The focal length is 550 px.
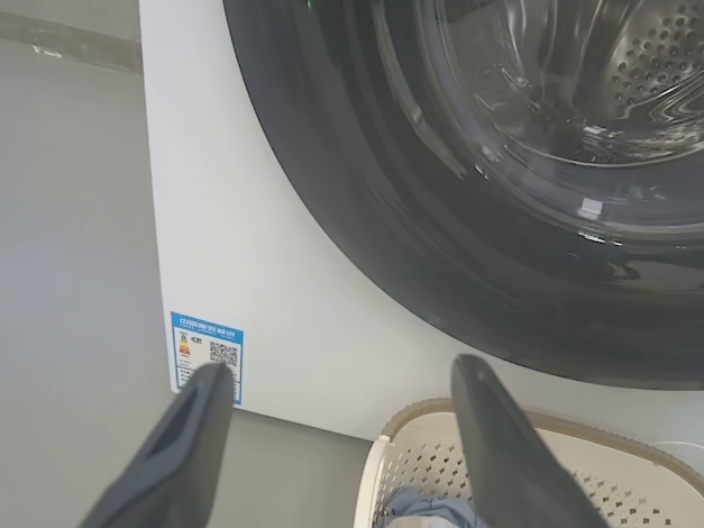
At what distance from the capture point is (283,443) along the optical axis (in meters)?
0.55

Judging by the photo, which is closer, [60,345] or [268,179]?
[268,179]

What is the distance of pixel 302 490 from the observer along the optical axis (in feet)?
1.68

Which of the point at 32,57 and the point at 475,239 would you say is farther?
the point at 32,57

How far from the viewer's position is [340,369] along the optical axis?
479mm

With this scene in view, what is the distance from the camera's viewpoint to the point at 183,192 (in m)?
0.39

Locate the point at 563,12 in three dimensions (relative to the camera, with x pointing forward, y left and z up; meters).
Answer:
(0.318, -0.122, 0.145)

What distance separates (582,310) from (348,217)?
0.17m

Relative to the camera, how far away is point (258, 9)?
27.7 cm

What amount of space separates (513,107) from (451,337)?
6.31 inches

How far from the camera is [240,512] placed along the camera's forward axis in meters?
0.49

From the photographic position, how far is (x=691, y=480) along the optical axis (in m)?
0.43

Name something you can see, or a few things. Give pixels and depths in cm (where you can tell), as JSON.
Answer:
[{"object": "blue label", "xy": [206, 349]}, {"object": "glossy black washing machine door", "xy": [336, 164], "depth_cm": 32.9}, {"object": "basket", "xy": [651, 467], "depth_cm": 44.7}]

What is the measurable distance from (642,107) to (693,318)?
137 millimetres

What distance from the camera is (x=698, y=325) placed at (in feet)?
1.14

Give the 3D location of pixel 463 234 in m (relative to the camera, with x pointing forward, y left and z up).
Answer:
(0.353, -0.071, 0.019)

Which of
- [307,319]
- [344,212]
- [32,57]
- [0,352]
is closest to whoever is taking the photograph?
[344,212]

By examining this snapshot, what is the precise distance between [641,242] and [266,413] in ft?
1.20
